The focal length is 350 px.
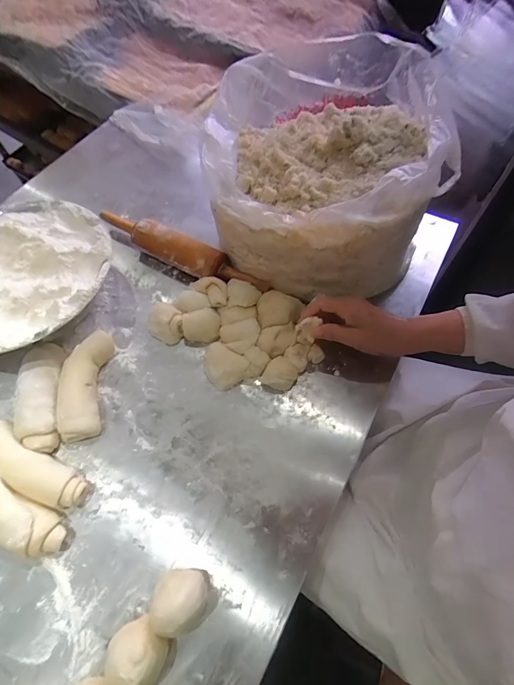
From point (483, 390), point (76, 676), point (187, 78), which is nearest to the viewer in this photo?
point (76, 676)

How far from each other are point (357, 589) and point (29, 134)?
182.4cm

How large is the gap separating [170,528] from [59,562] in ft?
0.421

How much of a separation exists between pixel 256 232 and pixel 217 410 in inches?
9.64

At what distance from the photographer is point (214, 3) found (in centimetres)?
100.8

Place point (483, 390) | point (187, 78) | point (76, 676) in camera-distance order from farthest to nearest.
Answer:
point (187, 78)
point (483, 390)
point (76, 676)

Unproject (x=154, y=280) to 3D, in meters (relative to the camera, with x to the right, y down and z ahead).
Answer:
(-0.176, -0.107, 0.599)

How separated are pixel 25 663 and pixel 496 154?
1.216m

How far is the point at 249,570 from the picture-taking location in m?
0.392

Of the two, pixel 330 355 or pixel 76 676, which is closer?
pixel 76 676

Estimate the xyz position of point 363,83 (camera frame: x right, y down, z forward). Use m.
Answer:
(0.156, -0.381, 0.511)

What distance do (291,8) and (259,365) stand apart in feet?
3.341

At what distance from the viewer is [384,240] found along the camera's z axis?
43.3cm

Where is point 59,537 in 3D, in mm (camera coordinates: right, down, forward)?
(-223, 220, 393)

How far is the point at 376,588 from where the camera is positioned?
419mm

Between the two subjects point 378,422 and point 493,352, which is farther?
point 378,422

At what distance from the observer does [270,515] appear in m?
0.413

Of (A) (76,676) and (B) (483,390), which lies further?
(B) (483,390)

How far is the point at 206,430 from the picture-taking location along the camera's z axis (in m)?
0.467

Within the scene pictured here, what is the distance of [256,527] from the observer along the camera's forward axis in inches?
16.11

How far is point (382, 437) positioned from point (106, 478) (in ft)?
1.268

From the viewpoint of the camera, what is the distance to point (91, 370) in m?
0.487

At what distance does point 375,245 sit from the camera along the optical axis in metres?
0.439
